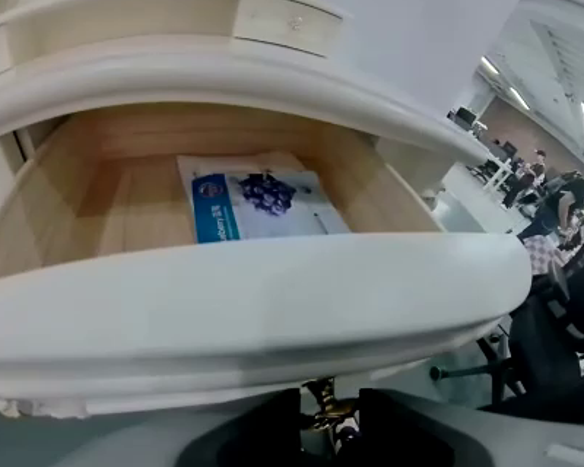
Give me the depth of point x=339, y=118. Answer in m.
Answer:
roughly 0.160 m
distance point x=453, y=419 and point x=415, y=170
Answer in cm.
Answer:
roughly 28.8 cm
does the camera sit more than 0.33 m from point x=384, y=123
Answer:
no
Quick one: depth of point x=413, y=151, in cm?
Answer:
roughly 24.1 cm
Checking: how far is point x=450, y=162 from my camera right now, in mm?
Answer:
roughly 261 mm
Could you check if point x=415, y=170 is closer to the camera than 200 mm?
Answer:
no
